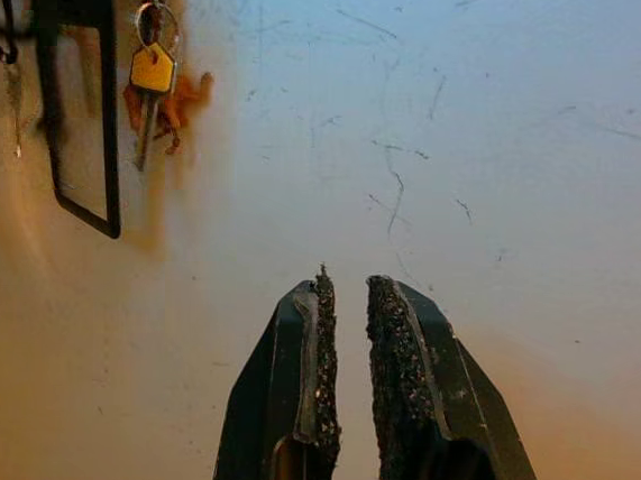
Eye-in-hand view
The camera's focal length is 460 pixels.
<question>For the log: distance between the spot at pixel column 433, row 93 and the black strap seen at column 81, row 110? Round it.</question>
<answer>Around 16 cm.</answer>
<question>depth from camera for the black strap seen at column 81, row 110
Round it.</question>
<answer>Around 20 cm.</answer>
<question>Give me the range from the camera to the spot at pixel column 207, row 125. Round it.</question>
<answer>Around 17 cm.</answer>
<question>How far off is the spot at pixel column 193, row 173 from the spot at pixel column 207, row 125? Round it.</question>
<answer>Around 2 cm.</answer>
